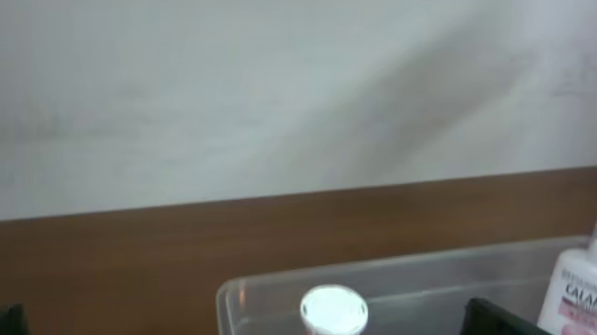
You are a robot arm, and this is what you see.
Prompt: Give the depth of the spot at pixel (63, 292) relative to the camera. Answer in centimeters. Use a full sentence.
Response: Relative to the camera, the spot at pixel (63, 292) sits at a depth of 45cm.

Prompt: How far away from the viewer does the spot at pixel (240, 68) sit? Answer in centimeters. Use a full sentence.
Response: In camera coordinates, the spot at pixel (240, 68) has a depth of 60cm.

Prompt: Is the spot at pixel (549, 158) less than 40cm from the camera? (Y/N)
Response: N.

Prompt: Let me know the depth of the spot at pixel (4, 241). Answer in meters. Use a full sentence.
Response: Measured from the camera, the spot at pixel (4, 241) is 0.53m away.

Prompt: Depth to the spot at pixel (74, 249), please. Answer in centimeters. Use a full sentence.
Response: Relative to the camera, the spot at pixel (74, 249) sits at a depth of 52cm.

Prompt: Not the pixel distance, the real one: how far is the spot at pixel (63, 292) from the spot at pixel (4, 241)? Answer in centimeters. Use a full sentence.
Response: The direct distance between the spot at pixel (63, 292) and the spot at pixel (4, 241) works out to 16cm.

